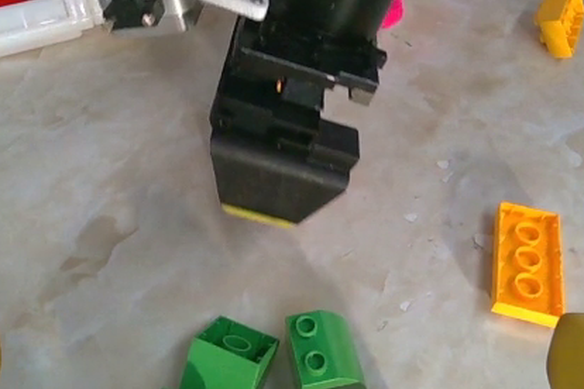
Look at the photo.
Distance of the small orange plastic brick at 526,286 relative to the green brick at 229,358? Use a full sentence.
In the real scene, the green brick at 229,358 and the small orange plastic brick at 526,286 are separated by 154mm, point to point.

camera to the green brick at 229,358 distance pls
Use a full sentence.
In camera coordinates, the green brick at 229,358 has a depth of 232mm.

How wide is the small orange plastic brick at 526,286, for grasping purposes? Use a full sentence.
The real width of the small orange plastic brick at 526,286 is roughly 35mm.

Need depth of the small orange plastic brick at 526,286 from the camera. Use a full sentence.
The small orange plastic brick at 526,286 is at a depth of 276mm.

